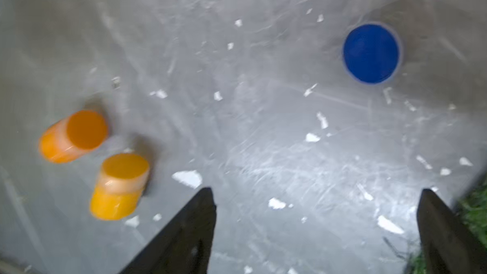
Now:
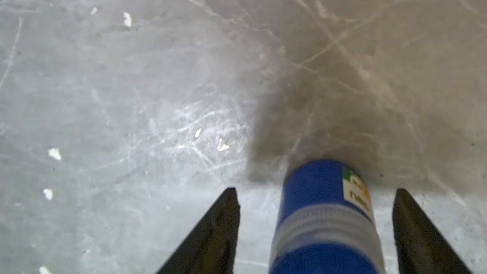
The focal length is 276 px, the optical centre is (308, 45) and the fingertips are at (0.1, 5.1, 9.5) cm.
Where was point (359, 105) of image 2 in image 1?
out of view
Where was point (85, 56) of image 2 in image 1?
out of view
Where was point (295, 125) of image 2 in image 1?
[361, 6]
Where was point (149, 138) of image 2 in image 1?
[284, 13]
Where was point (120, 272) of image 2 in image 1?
[255, 99]
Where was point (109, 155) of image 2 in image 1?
[264, 23]
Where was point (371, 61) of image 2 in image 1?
out of view
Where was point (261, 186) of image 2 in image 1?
[339, 44]
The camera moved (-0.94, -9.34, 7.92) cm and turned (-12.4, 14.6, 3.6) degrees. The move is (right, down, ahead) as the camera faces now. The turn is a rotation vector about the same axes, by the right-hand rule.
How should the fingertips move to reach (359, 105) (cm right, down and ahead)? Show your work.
In image 1: out of view, so can't triangulate
Depth by eye ≈ 10.0 cm
Right of the camera ≈ 1.8 cm
Down from the camera ≈ 2.0 cm
Offset = (right, down, depth) - fingertips = (1.8, 2.0, 10.0) - (0.1, 5.1, 9.5) = (1.7, -3.1, 0.5) cm
If I closed now, would that point be between the fingertips? no
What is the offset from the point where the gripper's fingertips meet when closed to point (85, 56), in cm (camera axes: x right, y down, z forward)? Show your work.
In image 1: out of view, so can't triangulate
Depth by eye ≈ 9.6 cm
Right of the camera = (x - centre x) · depth / focal length = (85 - 308) · 9.6 / 276 = -7.8 cm
Down from the camera = (y - centre y) · depth / focal length = (56 - 45) · 9.6 / 276 = 0.4 cm
Offset = (right, down, depth) - fingertips = (-7.8, 0.4, 9.6) - (0.1, 5.1, 9.5) = (-7.9, -4.7, 0.1) cm
If I closed now, would that point be between the fingertips? no
